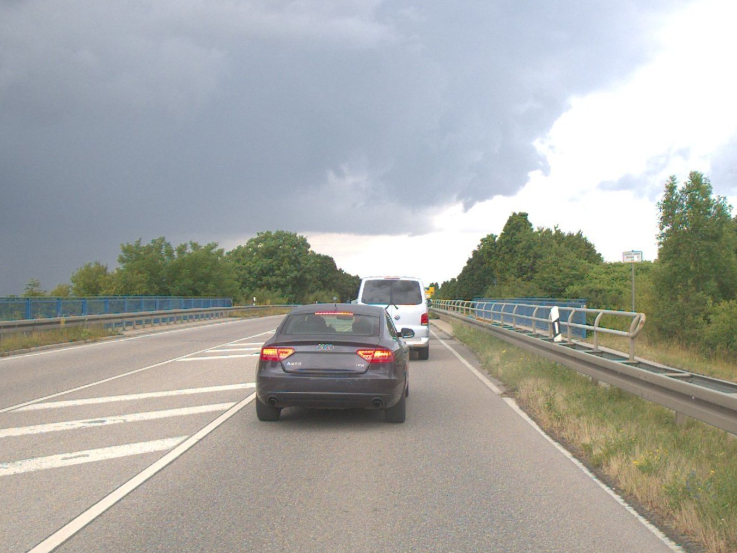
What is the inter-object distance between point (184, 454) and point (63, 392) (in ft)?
20.0

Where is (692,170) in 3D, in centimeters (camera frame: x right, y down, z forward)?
(923, -288, 2478)

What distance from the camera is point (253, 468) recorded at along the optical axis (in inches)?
310

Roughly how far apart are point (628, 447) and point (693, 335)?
54.0 feet

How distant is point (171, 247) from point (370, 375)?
167 ft

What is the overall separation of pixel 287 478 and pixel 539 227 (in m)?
57.7

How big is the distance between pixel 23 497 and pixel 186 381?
8.89 m

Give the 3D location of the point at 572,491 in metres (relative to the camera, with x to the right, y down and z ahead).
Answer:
(1.64, 1.64, 6.98)

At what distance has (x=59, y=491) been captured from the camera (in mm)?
6923

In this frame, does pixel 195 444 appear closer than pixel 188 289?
Yes

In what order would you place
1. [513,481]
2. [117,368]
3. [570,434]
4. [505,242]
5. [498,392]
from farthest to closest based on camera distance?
[505,242] > [117,368] > [498,392] > [570,434] > [513,481]

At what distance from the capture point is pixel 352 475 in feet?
24.8

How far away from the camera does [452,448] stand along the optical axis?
889 cm

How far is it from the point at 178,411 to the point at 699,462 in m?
7.06

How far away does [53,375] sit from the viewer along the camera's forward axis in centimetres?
1671

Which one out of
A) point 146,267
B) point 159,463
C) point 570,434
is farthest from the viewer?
point 146,267

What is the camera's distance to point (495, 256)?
218 feet

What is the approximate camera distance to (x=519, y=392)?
1355 centimetres

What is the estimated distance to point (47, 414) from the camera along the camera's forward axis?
1135cm

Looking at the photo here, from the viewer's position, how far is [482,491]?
6.95 metres

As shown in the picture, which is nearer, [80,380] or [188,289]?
[80,380]

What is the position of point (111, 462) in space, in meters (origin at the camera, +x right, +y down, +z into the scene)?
(-2.34, 1.62, 8.12)
